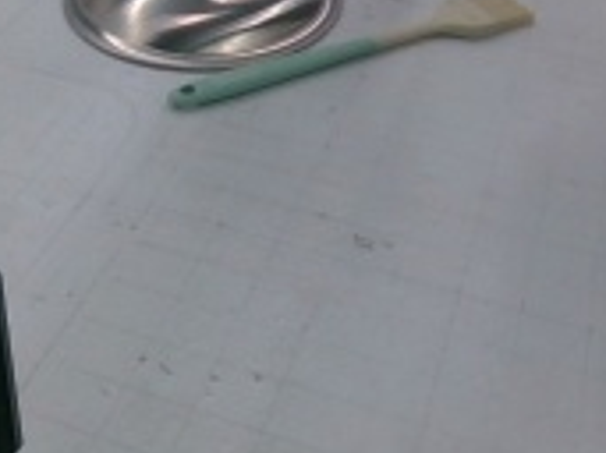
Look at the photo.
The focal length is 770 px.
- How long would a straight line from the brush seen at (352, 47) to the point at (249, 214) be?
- approx. 12.2 cm
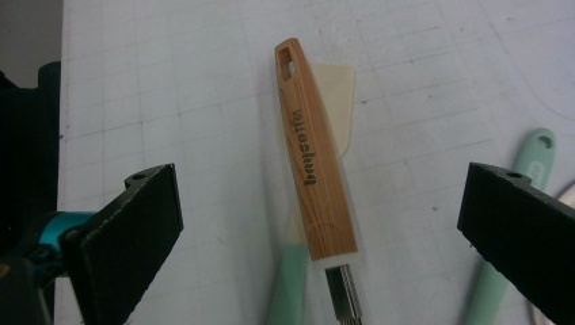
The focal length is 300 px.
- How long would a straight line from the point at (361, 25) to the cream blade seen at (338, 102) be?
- approx. 5.8 cm
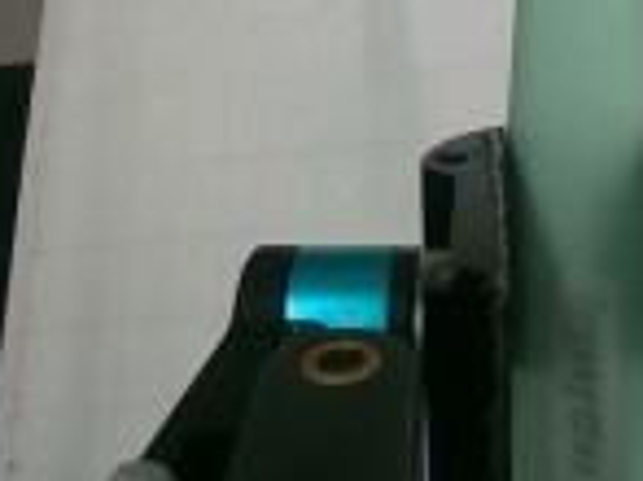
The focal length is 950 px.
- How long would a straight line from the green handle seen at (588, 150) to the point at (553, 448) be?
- approx. 3.3 cm
